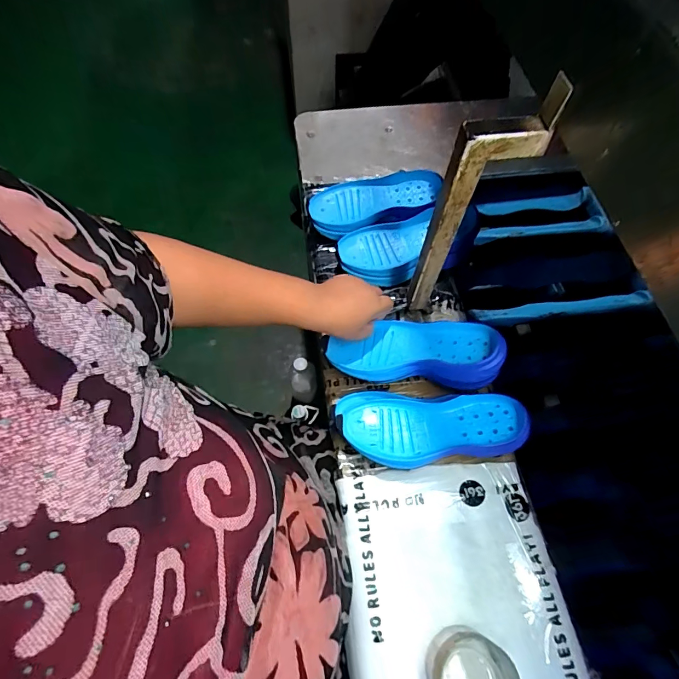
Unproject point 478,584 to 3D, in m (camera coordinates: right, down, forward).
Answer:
(0.166, 0.292, 0.470)

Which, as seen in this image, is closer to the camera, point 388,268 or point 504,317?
point 388,268

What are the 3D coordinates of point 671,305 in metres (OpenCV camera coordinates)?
(0.428, -0.043, 0.508)

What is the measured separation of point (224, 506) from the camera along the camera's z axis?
0.227 m

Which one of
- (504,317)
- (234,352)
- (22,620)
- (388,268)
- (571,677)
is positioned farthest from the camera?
(234,352)

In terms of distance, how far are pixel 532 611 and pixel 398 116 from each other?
911 mm

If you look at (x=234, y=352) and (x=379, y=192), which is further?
(x=234, y=352)

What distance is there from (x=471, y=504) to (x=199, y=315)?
0.413m

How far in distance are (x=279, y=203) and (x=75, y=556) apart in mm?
1645

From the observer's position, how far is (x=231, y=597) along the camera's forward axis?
8.74 inches

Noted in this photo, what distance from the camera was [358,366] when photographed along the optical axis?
535 mm

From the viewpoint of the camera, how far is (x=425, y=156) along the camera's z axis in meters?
0.834

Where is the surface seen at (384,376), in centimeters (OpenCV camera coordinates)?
(5.9, 4.9, 52.3)

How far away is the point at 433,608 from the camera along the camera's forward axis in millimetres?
457

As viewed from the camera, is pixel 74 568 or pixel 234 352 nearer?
pixel 74 568

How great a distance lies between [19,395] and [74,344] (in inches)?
1.49

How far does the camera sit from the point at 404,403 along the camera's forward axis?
1.770ft

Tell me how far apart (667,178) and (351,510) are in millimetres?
533

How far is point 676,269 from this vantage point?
0.484m

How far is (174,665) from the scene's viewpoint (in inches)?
7.48

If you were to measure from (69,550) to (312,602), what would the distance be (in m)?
0.238

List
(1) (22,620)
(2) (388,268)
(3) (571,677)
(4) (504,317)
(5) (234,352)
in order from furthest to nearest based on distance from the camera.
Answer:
(5) (234,352) → (4) (504,317) → (2) (388,268) → (3) (571,677) → (1) (22,620)

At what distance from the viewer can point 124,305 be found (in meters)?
0.247
